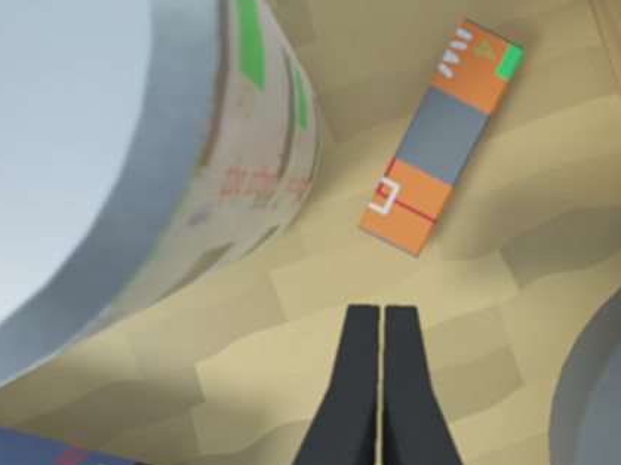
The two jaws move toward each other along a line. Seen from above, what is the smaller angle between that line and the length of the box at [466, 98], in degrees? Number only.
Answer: 64
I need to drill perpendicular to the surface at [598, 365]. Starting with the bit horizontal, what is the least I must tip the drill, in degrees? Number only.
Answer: 1
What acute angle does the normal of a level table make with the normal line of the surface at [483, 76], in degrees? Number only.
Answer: 0
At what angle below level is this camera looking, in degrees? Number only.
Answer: 84
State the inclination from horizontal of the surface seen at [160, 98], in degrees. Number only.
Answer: 45
